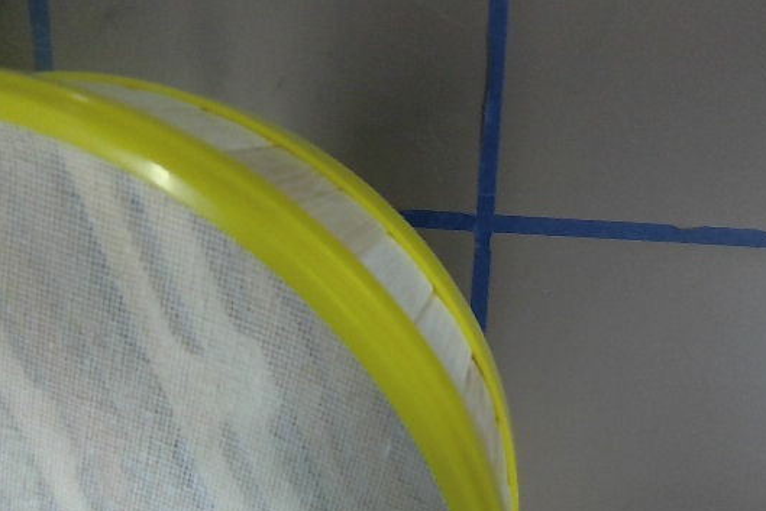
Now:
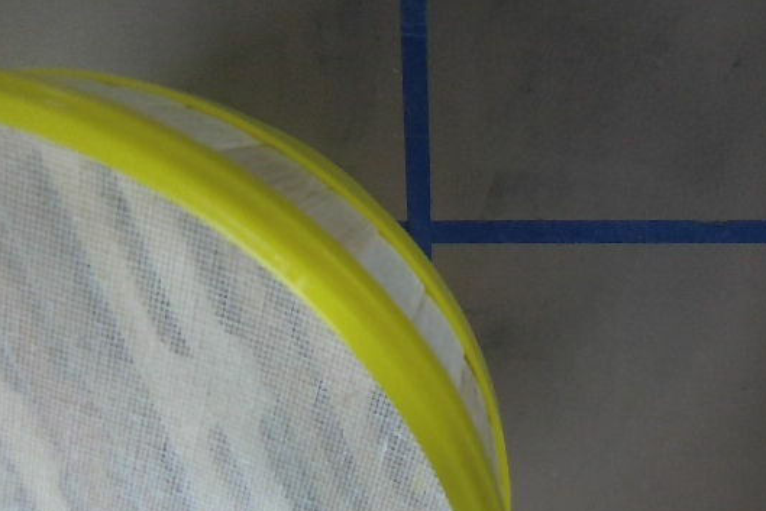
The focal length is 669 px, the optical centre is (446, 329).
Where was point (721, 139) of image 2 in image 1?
hidden
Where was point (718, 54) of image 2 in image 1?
[265, 76]
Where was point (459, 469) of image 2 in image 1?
moved
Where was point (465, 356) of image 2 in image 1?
moved
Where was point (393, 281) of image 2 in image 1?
moved
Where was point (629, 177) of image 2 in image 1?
hidden
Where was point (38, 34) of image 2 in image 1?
out of view
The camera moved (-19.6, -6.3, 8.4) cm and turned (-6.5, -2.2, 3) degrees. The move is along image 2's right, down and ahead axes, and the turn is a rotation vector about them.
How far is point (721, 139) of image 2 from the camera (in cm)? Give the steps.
In image 1: hidden, so can't triangulate
Depth by eye ≈ 27.0 cm
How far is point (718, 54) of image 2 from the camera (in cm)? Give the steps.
In image 1: (265, 76)
Lens distortion: small
Corrected for the turn = (265, 76) rotated by (6.5, 2.2, -3) degrees = (268, -2)
Shift in x = 268 - 718 = -450 px
Pixels from centre = 268 - 446 = -178 px
Depth = (focal length * move right - pixels from centre * move ahead) / shift = (669 * (-19.6) - (-178) * 8.4) / (-450) = (-13112.4 - (-1495.2)) / (-450) = -11617.2 / (-450) = 25.8 cm
